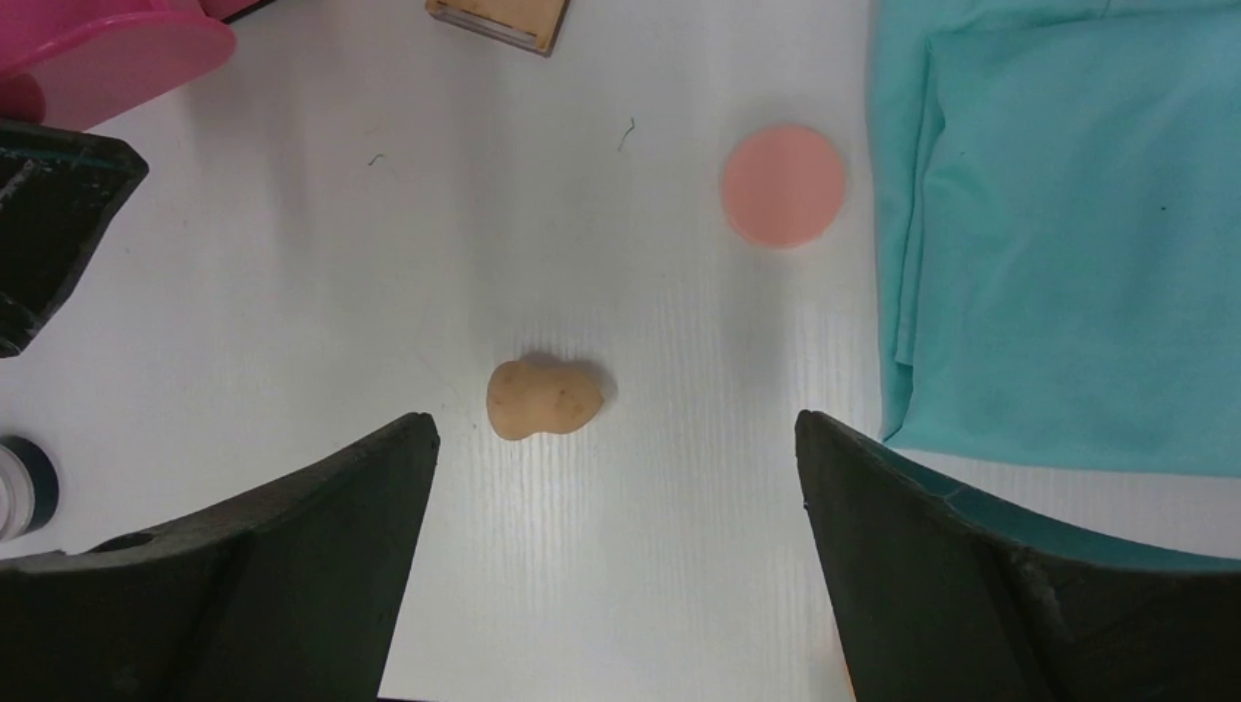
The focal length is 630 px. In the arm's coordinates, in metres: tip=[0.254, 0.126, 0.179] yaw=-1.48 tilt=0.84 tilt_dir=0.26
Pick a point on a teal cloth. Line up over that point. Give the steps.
Teal cloth: at (1057, 103)
Where the gripper would land: (677, 364)
Error right in the picture ≈ 0.158 m
Error up in the picture ≈ 0.111 m
Picture right, in the arm's axes = (cos(yaw), sin(yaw)) = (cos(-1.48), sin(-1.48)) = (0.091, -0.996)
Picture up, in the arm's axes = (-sin(yaw), cos(yaw)) = (0.996, 0.091)
Move = error right × picture right + error up × picture up = 0.158 × (0.091, -0.996) + 0.111 × (0.996, 0.091) = (0.125, -0.147) m
New position = tip + move = (0.254, 0.126) + (0.125, -0.147) = (0.379, -0.021) m
Distance to move = √(0.125² + (-0.147)²) = 0.193 m
Already lined up (within 0.02 m)? 0.193 ≥ 0.02, so no
